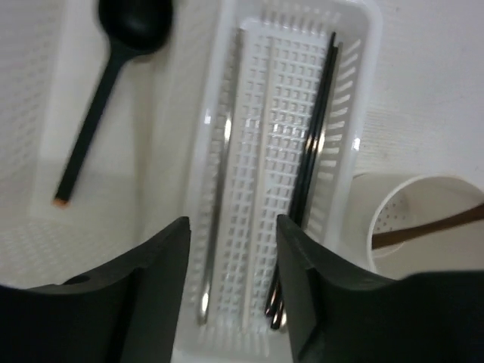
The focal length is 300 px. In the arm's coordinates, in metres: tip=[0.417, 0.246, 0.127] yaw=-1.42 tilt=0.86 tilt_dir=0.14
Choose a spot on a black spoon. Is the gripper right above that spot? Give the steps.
Black spoon: at (113, 76)
Going straight down, the gripper lands at: (236, 206)
Gap right in the picture ≈ -0.079 m
Gap up in the picture ≈ 0.091 m
Picture right, in the arm's axes = (cos(yaw), sin(yaw)) = (cos(-1.42), sin(-1.42)) = (0.150, -0.989)
Picture up, in the arm's axes = (-sin(yaw), cos(yaw)) = (0.989, 0.150)
Move = gap right · picture right + gap up · picture up = -0.079 · (0.150, -0.989) + 0.091 · (0.989, 0.150) = (0.078, 0.092) m
Target = tip + move = (0.417, 0.246) + (0.078, 0.092) = (0.495, 0.338) m
Length of the move = √(0.078² + 0.092²) = 0.121 m
Lined up (within 0.02 m)? 0.121 ≥ 0.02, so no
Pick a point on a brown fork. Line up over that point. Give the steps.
Brown fork: at (431, 225)
Going straight down, the gripper lands at: (236, 206)
Gap right in the picture ≈ 0.132 m
Gap up in the picture ≈ -0.012 m
Picture right, in the arm's axes = (cos(yaw), sin(yaw)) = (cos(-1.42), sin(-1.42)) = (0.150, -0.989)
Picture up, in the arm's axes = (-sin(yaw), cos(yaw)) = (0.989, 0.150)
Move = gap right · picture right + gap up · picture up = 0.132 · (0.150, -0.989) + (-0.012) · (0.989, 0.150) = (0.008, -0.132) m
Target = tip + move = (0.417, 0.246) + (0.008, -0.132) = (0.425, 0.114) m
Length of the move = √(0.008² + (-0.132)²) = 0.132 m
Lined up before moving (within 0.02 m)? 0.132 ≥ 0.02, so no
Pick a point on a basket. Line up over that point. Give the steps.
Basket: at (355, 83)
Going straight down, the gripper lands at: (236, 206)
Gap right in the picture ≈ 0.085 m
Gap up in the picture ≈ 0.087 m
Picture right, in the arm's axes = (cos(yaw), sin(yaw)) = (cos(-1.42), sin(-1.42)) = (0.150, -0.989)
Picture up, in the arm's axes = (-sin(yaw), cos(yaw)) = (0.989, 0.150)
Move = gap right · picture right + gap up · picture up = 0.085 · (0.150, -0.989) + 0.087 · (0.989, 0.150) = (0.099, -0.071) m
Target = tip + move = (0.417, 0.246) + (0.099, -0.071) = (0.516, 0.175) m
Length of the move = √(0.099² + (-0.071)²) = 0.122 m
Lined up before moving (within 0.02 m)? 0.122 ≥ 0.02, so no
